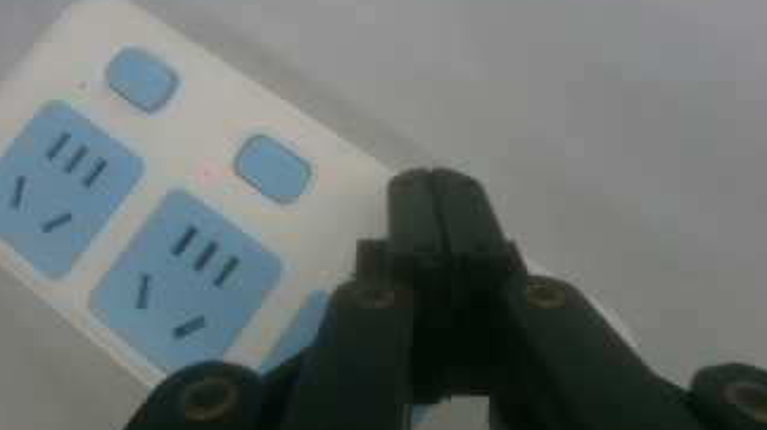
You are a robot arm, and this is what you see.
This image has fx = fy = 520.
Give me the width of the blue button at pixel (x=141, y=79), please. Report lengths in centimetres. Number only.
1.2
